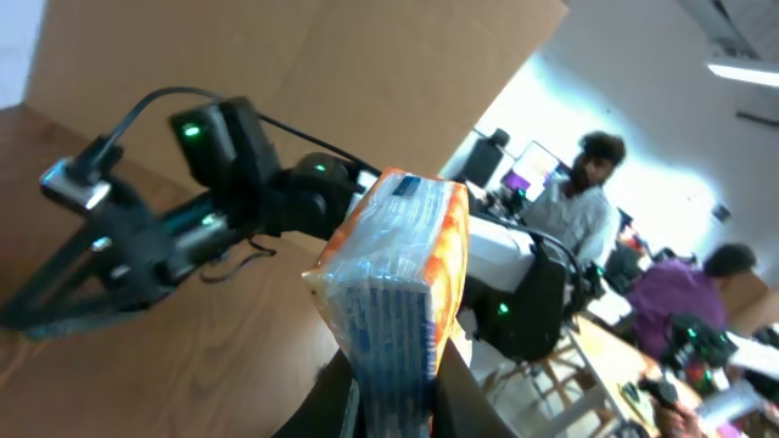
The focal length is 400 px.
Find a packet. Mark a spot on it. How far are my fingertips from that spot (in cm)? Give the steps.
Where the fingertips would meet: at (388, 359), depth ~ 9.5 cm
Packet: at (402, 274), depth ~ 6.8 cm
Ahead = object depth - fingertip depth = 6.8 - 9.5 = -2.7 cm
Right of the fingertips ~ 0.3 cm
Down from the fingertips ~ -2.4 cm
Total distance = sqrt(ahead**2 + right**2 + down**2) = sqrt((-2.7)**2 + 0.3**2 + (-2.4)**2) = 3.6 cm
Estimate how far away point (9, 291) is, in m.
0.520
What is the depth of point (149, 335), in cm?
59.0
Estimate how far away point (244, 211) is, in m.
0.360
